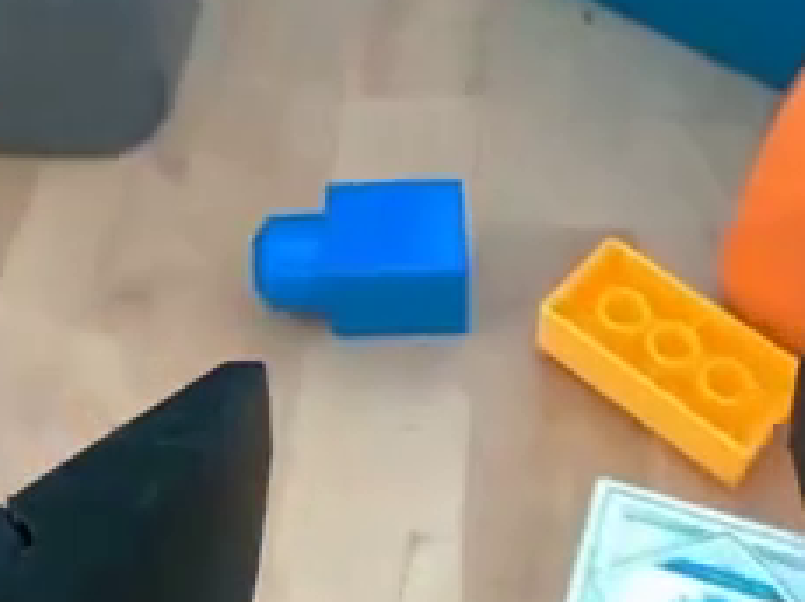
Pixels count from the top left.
If the small blue block seen at (372,257) were picked up and set down at the flat orange brick seen at (670,358), it would have traveled across the image to the right.
the on-screen vertical direction for getting the flat orange brick seen at (670,358) to the small blue block seen at (372,257) is up
